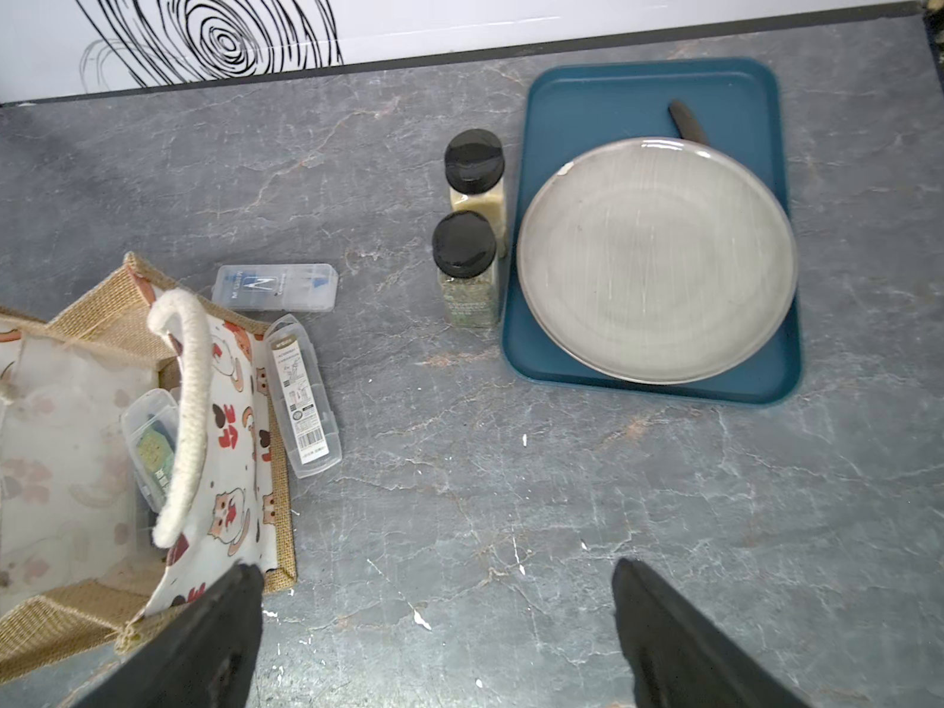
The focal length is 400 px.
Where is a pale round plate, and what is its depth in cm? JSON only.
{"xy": [657, 258], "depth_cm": 33.3}
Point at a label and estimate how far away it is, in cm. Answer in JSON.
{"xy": [285, 350], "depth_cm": 37.8}
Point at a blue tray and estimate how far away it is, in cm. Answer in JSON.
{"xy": [594, 105], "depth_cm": 39.1}
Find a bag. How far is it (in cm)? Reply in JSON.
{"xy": [40, 479], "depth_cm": 28.1}
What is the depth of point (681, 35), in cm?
41.7
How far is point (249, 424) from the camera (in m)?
0.31
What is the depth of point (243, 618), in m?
0.09
